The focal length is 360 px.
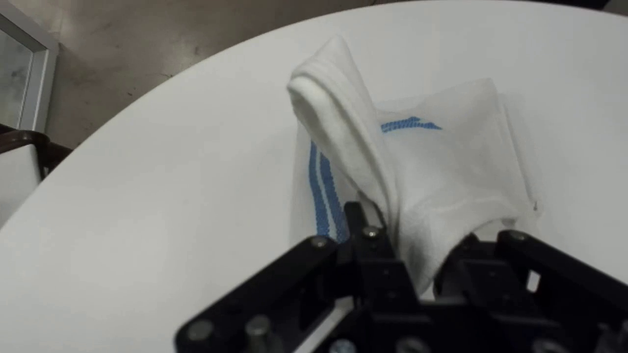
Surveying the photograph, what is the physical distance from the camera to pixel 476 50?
0.33 meters

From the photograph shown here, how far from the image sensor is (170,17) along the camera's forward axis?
54.91 inches

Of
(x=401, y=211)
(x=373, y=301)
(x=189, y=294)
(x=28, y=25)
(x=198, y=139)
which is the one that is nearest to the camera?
(x=373, y=301)

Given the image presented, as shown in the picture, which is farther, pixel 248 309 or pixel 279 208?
pixel 279 208

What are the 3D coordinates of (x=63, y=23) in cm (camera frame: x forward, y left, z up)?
(147.3, 102.3, 62.9)

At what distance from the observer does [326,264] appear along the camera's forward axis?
0.11m

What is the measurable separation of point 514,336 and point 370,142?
98mm

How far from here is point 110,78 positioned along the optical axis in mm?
1351

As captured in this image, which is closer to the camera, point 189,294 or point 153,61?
point 189,294

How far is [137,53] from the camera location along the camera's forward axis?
1.36 m

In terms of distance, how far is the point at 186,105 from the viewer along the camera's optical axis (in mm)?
359

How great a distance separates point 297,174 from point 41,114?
1.32m

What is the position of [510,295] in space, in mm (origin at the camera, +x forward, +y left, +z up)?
(91, -50, -30)

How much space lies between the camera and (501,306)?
0.09 metres

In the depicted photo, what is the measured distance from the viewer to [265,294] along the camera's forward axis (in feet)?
0.31

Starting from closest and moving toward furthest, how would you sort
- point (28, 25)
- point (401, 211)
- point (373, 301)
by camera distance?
point (373, 301) → point (401, 211) → point (28, 25)

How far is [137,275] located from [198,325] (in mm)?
268

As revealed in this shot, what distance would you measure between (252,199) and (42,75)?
1.36 m

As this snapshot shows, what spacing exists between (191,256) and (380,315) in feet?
0.86

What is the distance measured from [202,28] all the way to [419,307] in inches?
57.72

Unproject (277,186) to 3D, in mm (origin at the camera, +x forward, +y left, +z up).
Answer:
(317, 32, -8)

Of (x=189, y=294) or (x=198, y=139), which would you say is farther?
(x=198, y=139)

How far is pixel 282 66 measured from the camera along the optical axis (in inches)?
13.90
